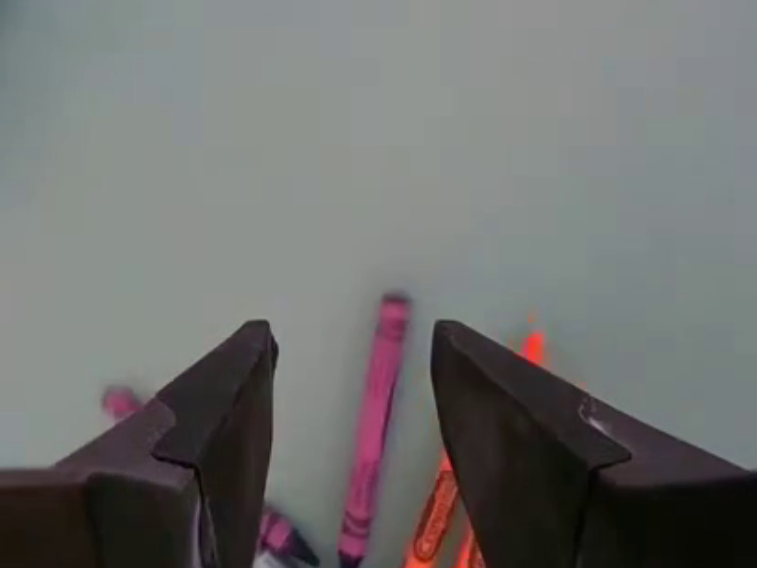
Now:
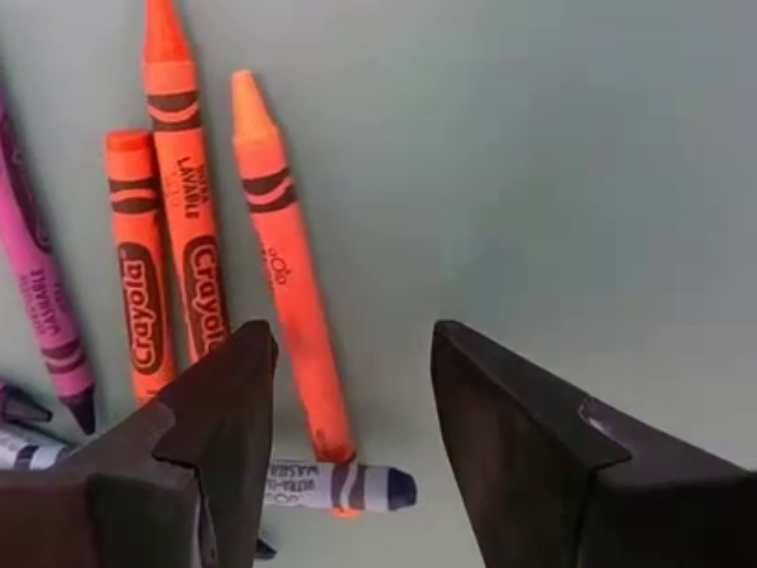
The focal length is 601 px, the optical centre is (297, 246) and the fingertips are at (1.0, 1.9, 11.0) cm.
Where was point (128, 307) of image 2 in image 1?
[431, 510]
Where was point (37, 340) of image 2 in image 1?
[346, 505]
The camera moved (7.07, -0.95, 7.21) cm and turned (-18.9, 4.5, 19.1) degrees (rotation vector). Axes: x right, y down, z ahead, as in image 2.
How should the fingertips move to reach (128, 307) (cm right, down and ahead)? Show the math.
Same point in image 1: (431, 510)
Lens distortion: small
With the camera's turn undone = (431, 510) rotated by (18.9, -4.5, -19.1) degrees = (416, 253)
Disparity in x = 416 - 128 = 288 px
Pixels from centre = 416 - 297 = 119 px
Depth = (focal length * move right - pixels from centre * move ahead) / disparity = (601 * 7.07 - 119 * 7.21) / 288 = (4249.07 - 857.99) / 288 = 3391.08 / 288 = 11.8 cm
Right of the camera = (x - centre x) * depth / focal length = (128 - 297) * 11.8 / 601 = -3.3 cm
Down from the camera = (y - centre y) * depth / focal length = (307 - 246) * 11.8 / 601 = 1.2 cm
Offset = (right, down, depth) - fingertips = (-3.3, 1.2, 11.8) - (1.0, 1.9, 11.0) = (-4.3, -0.7, 0.8) cm
Between the fingers? maybe
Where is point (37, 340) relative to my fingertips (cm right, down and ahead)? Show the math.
Same point in image 1: (346, 505)
Lens distortion: small
With the camera's turn undone = (346, 505) rotated by (18.9, -4.5, -19.1) degrees = (341, 275)
Disparity in x = 341 - 37 = 304 px
Pixels from centre = 341 - 297 = 44 px
Depth = (focal length * move right - pixels from centre * move ahead) / disparity = (601 * 7.07 - 44 * 7.21) / 304 = (4249.07 - 317.24) / 304 = 3931.83 / 304 = 12.9 cm
Right of the camera = (x - centre x) * depth / focal length = (37 - 297) * 12.9 / 601 = -5.6 cm
Down from the camera = (y - centre y) * depth / focal length = (340 - 246) * 12.9 / 601 = 2.0 cm
Offset = (right, down, depth) - fingertips = (-5.6, 2.0, 12.9) - (1.0, 1.9, 11.0) = (-6.6, 0.1, 1.9) cm
Between the fingers? no
